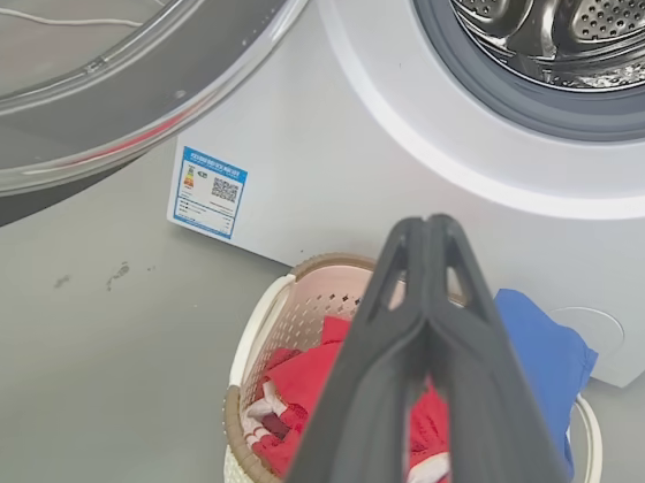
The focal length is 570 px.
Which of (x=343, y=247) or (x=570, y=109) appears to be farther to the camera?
(x=343, y=247)

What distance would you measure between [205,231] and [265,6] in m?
0.412

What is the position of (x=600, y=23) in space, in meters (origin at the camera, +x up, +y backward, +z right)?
(0.330, -0.767, 0.413)

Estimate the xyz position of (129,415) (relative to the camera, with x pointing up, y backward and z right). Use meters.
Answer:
(-0.157, -0.575, -0.170)

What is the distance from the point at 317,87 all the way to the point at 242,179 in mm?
148

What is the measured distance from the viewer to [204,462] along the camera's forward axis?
55.7cm

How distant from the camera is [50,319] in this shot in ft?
2.051

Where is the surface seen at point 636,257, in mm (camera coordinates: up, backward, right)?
(-19, -540, 323)

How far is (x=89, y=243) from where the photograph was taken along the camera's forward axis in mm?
695

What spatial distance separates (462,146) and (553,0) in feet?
1.351

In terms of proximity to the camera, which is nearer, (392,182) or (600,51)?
(392,182)

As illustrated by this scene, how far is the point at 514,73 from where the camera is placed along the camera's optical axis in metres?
0.485

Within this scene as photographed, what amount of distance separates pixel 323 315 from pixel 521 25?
0.547 meters

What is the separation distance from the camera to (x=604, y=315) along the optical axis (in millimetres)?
610

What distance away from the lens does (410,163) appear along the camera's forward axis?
0.547 meters

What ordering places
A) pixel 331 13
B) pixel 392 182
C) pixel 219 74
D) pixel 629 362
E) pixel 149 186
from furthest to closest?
pixel 149 186 > pixel 629 362 > pixel 392 182 > pixel 331 13 > pixel 219 74

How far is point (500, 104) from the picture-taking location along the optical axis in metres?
0.496

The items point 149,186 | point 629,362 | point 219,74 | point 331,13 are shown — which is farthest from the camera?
point 149,186

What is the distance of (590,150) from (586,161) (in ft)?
0.044

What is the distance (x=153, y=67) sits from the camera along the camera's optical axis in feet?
1.079

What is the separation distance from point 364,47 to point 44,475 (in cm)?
44.7

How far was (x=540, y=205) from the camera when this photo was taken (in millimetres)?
539

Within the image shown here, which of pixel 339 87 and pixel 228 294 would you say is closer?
pixel 339 87
